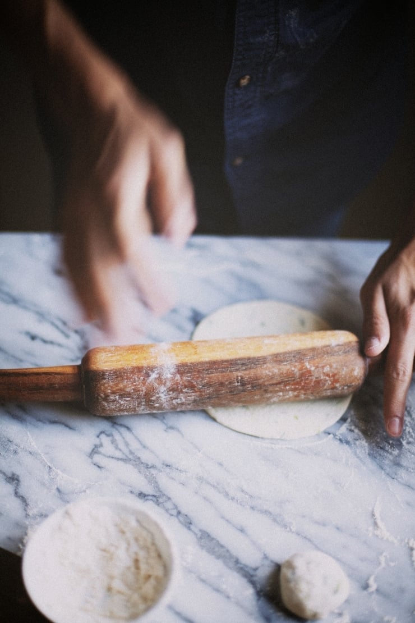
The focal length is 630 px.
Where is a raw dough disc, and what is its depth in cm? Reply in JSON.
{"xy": [279, 411], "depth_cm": 49.0}
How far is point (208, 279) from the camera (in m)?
0.600
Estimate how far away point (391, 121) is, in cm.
64.4
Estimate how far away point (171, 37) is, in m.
0.557
